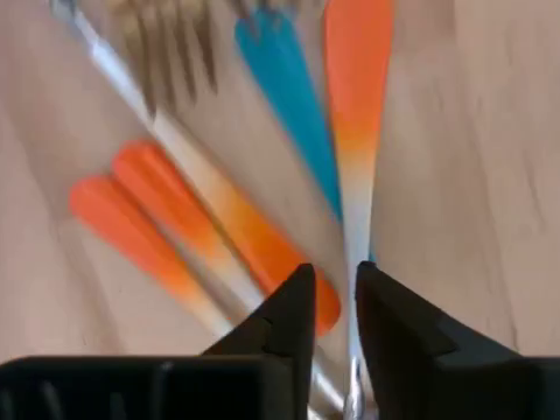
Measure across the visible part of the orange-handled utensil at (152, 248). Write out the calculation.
Real size ≈ 5.9 cm
Edges: (78, 182), (216, 305)
Size in the image = sqrt((216 - 78)^2 + (305 - 182)^2) = 185 px
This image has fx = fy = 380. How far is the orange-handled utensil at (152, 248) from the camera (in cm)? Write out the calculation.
Depth = focal length * real size / size in the image = 380 * 5.9 / 185 = 12.1 cm
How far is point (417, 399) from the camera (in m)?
0.064
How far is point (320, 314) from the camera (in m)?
0.128
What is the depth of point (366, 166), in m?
0.119
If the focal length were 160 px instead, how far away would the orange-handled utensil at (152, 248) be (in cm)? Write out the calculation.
Depth = focal length * real size / size in the image = 160 * 5.9 / 185 = 5.1 cm
